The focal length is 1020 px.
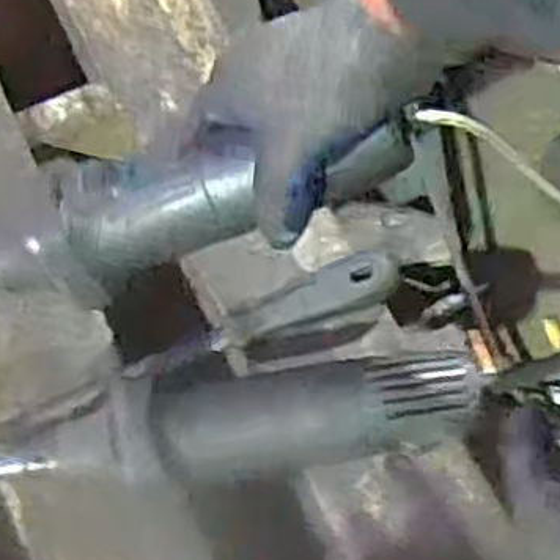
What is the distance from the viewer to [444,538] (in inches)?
21.67

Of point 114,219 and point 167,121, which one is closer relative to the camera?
point 114,219

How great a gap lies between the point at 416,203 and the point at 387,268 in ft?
0.432

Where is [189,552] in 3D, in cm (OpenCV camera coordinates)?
(-5.1, 15.4, 57.4)

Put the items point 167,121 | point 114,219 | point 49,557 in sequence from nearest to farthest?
1. point 114,219
2. point 49,557
3. point 167,121

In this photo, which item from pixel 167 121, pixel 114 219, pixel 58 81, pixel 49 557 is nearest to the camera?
pixel 114 219

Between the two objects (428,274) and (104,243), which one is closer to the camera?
(104,243)

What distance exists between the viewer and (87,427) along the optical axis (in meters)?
0.554

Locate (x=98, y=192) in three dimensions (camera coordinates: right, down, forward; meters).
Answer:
(-0.091, -0.044, 0.524)

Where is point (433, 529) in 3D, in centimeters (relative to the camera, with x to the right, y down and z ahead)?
(8.4, 13.7, 55.4)

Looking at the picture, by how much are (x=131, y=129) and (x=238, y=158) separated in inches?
8.03

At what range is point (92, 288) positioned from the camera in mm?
543

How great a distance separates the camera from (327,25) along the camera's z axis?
1.455 feet

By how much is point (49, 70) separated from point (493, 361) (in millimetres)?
465

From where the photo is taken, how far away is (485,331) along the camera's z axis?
73.3cm

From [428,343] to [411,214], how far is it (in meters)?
0.095

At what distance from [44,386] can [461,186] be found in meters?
0.327

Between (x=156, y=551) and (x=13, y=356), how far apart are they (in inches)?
5.81

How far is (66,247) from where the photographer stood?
0.520 m

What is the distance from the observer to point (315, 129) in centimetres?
47.2

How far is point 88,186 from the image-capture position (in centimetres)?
52.7

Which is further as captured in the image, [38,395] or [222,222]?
[38,395]

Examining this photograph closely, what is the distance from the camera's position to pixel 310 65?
1.502 feet
